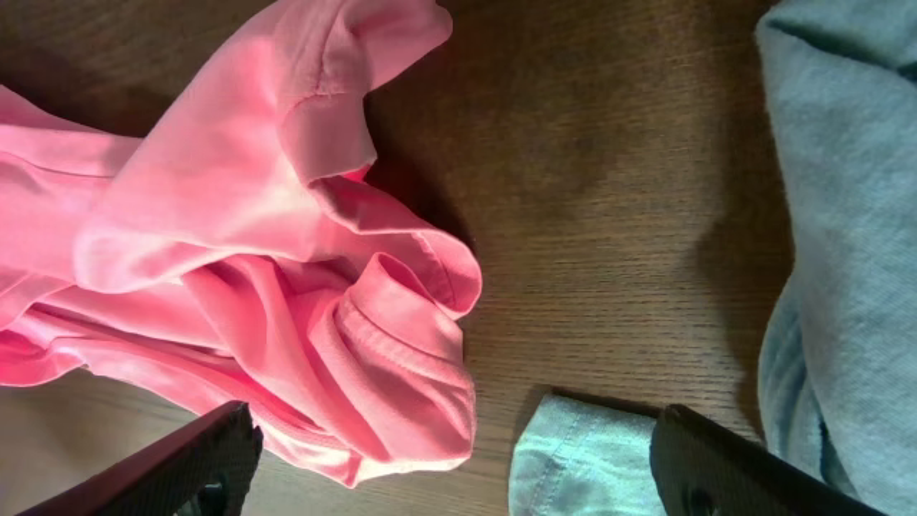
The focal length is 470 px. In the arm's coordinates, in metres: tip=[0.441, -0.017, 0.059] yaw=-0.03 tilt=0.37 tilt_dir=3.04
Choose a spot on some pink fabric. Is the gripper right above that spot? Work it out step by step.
Pink fabric: pixel (221, 274)
Going straight down, the gripper lands at: (528, 291)
Offset right in the picture: about -0.108 m
Offset up in the picture: about -0.002 m
Picture right, in the arm's axes = (cos(yaw), sin(yaw)) = (cos(-0.03), sin(-0.03)) = (1.000, -0.030)
Picture up, in the arm's axes = (-sin(yaw), cos(yaw)) = (0.030, 1.000)
Move = offset right * picture right + offset up * picture up = -0.108 * (1.000, -0.030) + (-0.002) * (0.030, 1.000) = (-0.108, 0.001) m
Goal = tip + move = (0.441, -0.017) + (-0.108, 0.001) = (0.333, -0.016) m
Distance to move = sqrt((-0.108)^2 + 0.001^2) = 0.108 m
Lined up (within 0.02 m)? 0.108 >= 0.02, so no
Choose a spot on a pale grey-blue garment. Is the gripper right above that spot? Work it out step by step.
Pale grey-blue garment: pixel (581, 473)
Going straight down, the gripper lands at: (528, 291)
Offset right in the picture: about 0.024 m
Offset up in the picture: about -0.068 m
Picture right, in the arm's axes = (cos(yaw), sin(yaw)) = (cos(-0.03), sin(-0.03)) = (1.000, -0.030)
Picture up, in the arm's axes = (-sin(yaw), cos(yaw)) = (0.030, 1.000)
Move = offset right * picture right + offset up * picture up = 0.024 * (1.000, -0.030) + (-0.068) * (0.030, 1.000) = (0.022, -0.069) m
Goal = tip + move = (0.441, -0.017) + (0.022, -0.069) = (0.463, -0.086) m
Distance to move = sqrt(0.022^2 + (-0.069)^2) = 0.072 m
Lined up (within 0.02 m)? 0.072 >= 0.02, so no
